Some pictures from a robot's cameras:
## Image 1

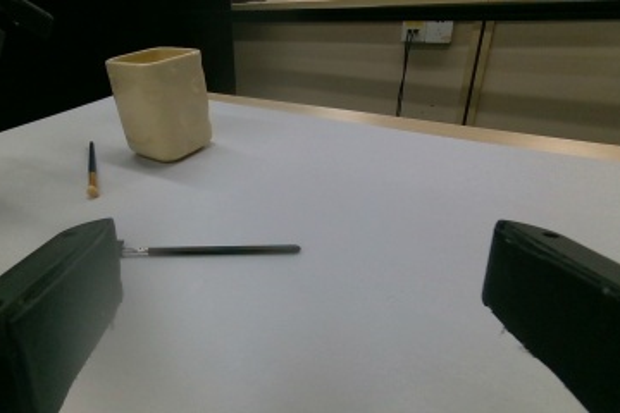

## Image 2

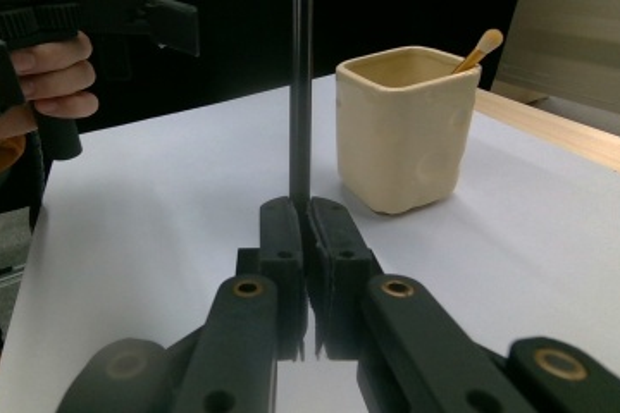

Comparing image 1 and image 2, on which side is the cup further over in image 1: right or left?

Left.

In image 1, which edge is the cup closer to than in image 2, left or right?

Left.

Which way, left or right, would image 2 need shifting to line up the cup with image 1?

Left.

